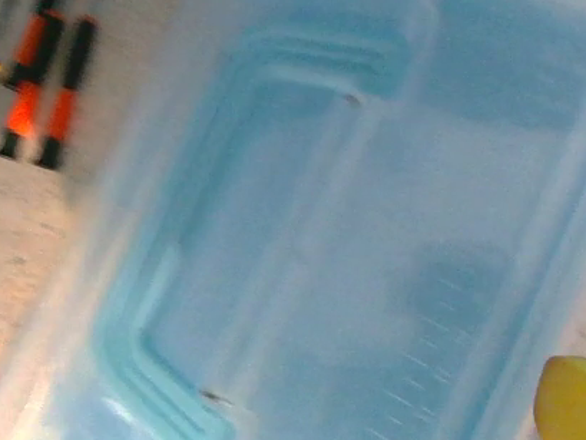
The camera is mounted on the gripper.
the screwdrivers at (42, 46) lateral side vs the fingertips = Left.
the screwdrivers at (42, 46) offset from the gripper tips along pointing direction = 27.3 centimetres.
